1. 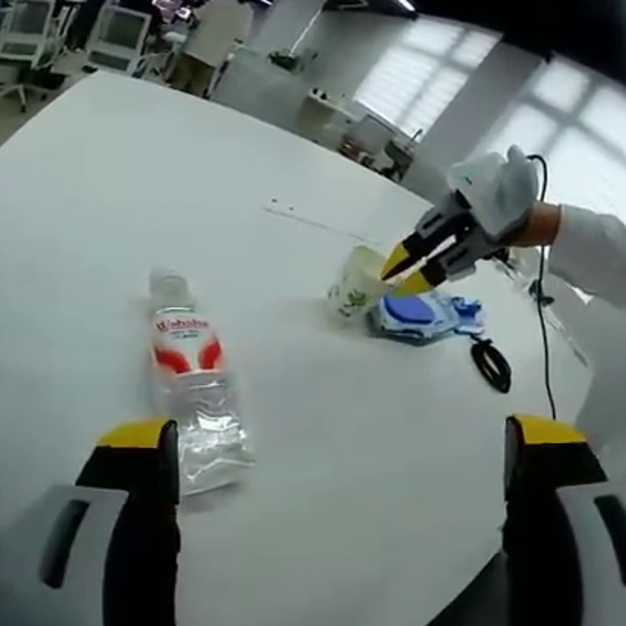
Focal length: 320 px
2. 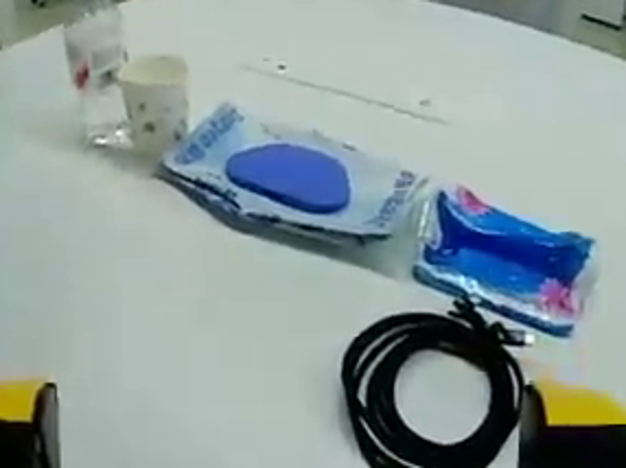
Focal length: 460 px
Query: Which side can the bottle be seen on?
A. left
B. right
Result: A. left
